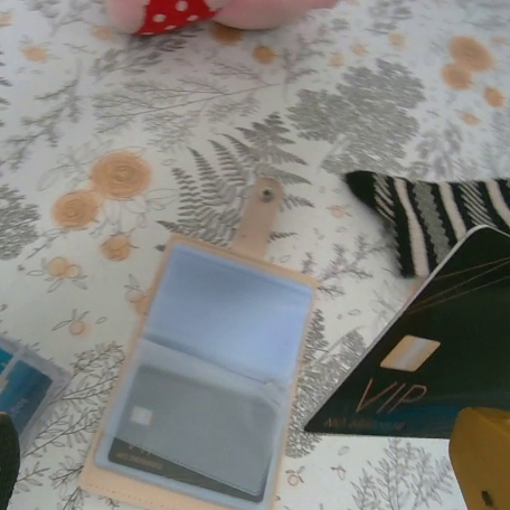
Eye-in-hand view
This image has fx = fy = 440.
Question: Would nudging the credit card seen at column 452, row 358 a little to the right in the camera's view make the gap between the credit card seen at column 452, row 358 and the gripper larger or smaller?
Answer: larger

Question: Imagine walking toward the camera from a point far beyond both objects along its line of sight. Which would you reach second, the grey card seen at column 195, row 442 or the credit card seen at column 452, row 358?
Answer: the credit card

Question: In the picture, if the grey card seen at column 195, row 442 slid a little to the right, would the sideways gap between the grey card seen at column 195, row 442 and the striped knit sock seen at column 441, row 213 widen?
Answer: no

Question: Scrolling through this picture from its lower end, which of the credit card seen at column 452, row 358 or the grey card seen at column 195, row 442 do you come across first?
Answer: the grey card

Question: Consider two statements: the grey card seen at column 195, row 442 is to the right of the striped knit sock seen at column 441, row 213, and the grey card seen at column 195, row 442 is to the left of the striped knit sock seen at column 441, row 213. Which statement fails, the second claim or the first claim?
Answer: the first claim

